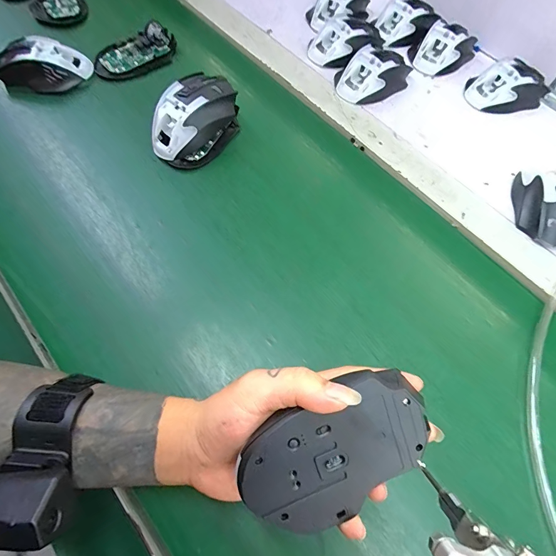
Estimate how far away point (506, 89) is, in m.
0.46
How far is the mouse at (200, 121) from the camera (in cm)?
40.4
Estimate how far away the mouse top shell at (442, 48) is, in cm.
50.9
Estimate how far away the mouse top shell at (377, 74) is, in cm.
47.3
